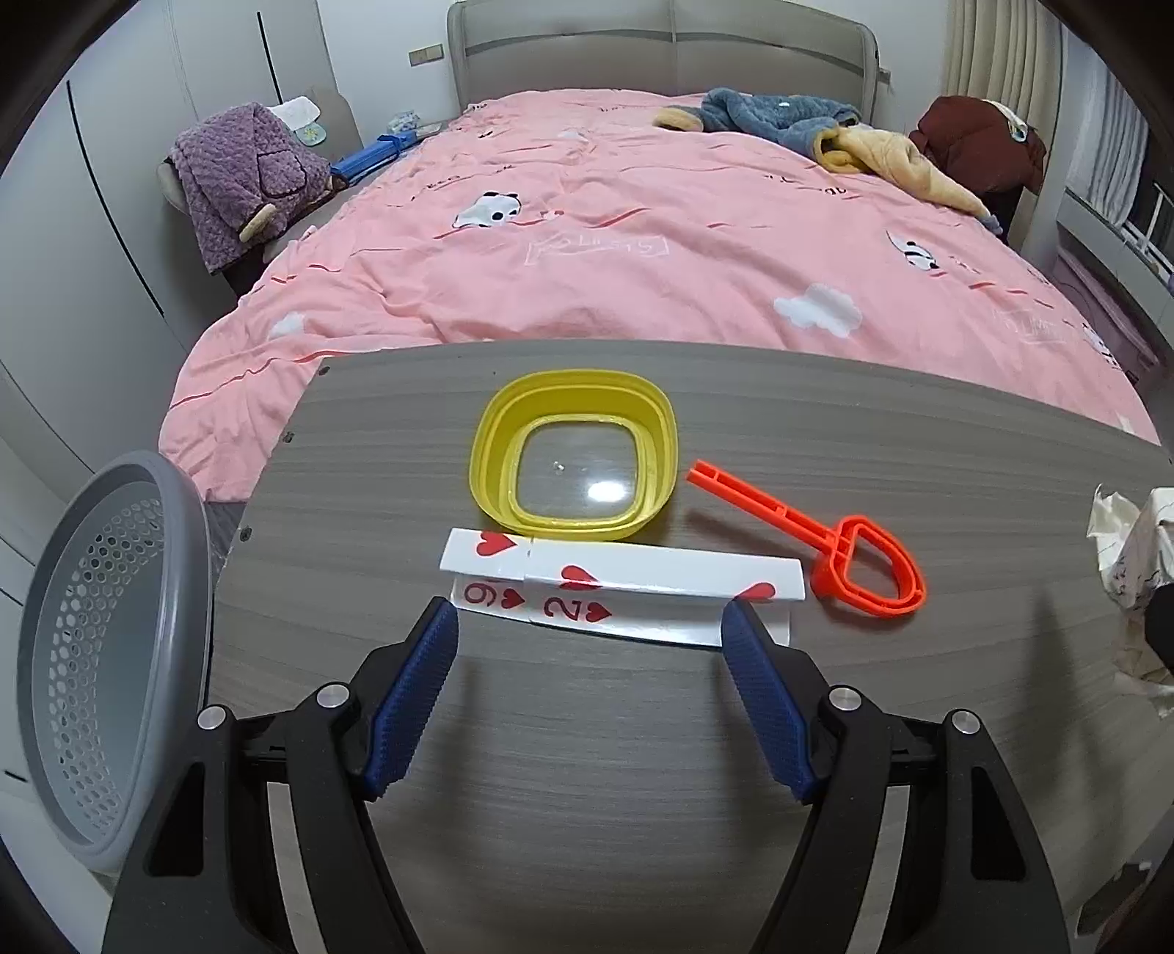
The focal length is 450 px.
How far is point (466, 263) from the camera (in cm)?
41.5
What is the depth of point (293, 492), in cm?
17.7
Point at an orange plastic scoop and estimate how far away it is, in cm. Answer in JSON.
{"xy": [833, 541], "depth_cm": 13.2}
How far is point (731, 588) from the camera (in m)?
0.127
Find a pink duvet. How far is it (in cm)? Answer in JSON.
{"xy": [633, 230], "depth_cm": 41.5}
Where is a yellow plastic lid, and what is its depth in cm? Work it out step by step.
Location: (572, 455)
Opposite edges: (471, 454), (677, 454)
Span in pixels = 677 - 471 = 206 px
Actual span ~ 7.3 cm
Distance from the camera = focal length * actual span / span in pixels = 450 * 7.3 / 206 = 15.9 cm
